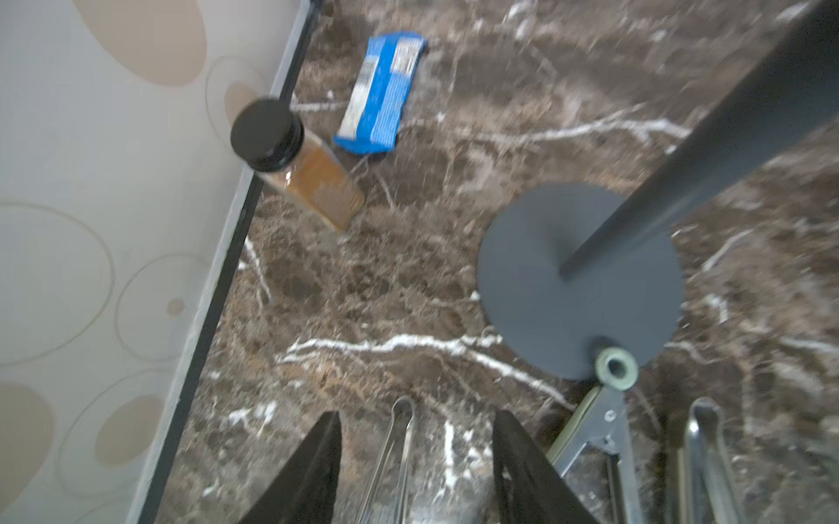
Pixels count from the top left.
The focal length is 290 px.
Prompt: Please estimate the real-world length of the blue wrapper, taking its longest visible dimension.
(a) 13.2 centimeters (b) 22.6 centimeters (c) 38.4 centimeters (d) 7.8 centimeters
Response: (a)

